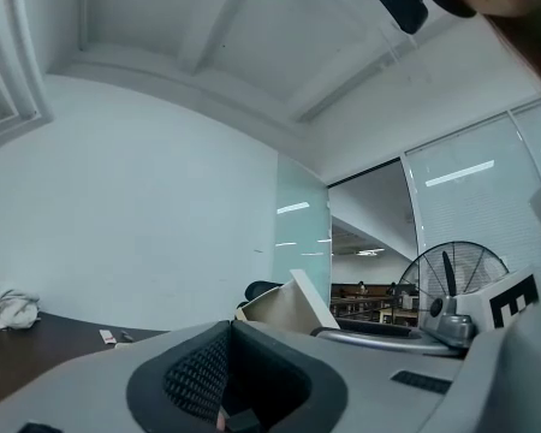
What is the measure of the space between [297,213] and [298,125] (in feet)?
5.846

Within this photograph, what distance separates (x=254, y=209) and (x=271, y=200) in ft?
0.845

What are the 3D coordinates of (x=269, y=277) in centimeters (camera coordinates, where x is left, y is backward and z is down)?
(-0.6, -162.1, 55.5)

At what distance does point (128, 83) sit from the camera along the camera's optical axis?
4.561ft

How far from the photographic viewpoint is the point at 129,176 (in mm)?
1063

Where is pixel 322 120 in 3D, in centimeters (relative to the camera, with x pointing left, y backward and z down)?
(-92.5, -299.9, -162.0)

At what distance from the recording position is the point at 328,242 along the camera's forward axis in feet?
7.247

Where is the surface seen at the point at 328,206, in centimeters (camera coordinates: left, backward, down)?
(-75.6, -239.3, -13.6)

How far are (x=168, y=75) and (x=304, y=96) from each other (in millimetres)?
1957

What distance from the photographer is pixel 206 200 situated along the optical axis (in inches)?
55.52

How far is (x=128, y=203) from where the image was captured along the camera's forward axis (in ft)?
3.328

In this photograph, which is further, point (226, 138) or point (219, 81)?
point (219, 81)

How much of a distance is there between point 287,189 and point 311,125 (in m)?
1.849

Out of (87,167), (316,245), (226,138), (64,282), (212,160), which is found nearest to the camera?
(64,282)

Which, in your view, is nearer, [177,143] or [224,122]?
[177,143]

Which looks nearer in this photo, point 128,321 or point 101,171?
point 128,321

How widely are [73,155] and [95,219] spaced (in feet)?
1.797

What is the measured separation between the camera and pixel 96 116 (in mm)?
979

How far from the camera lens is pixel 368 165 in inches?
90.36

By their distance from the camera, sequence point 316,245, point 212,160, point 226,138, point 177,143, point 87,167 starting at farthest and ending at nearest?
point 316,245, point 226,138, point 212,160, point 177,143, point 87,167

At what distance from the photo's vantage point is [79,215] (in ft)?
2.575

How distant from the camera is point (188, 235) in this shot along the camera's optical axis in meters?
1.239

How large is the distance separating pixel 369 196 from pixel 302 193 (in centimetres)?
265.2
